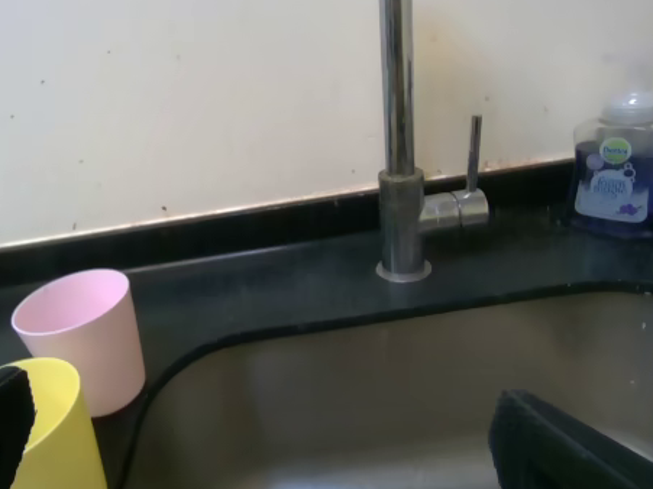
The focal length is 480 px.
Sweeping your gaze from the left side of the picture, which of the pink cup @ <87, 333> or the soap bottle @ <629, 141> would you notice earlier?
the pink cup

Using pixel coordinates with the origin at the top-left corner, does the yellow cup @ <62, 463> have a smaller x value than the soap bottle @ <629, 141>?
yes

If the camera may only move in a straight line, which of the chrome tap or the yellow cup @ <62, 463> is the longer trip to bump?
the chrome tap

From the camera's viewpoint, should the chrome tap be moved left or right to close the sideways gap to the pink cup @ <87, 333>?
left

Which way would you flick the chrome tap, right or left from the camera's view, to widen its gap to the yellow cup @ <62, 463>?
right

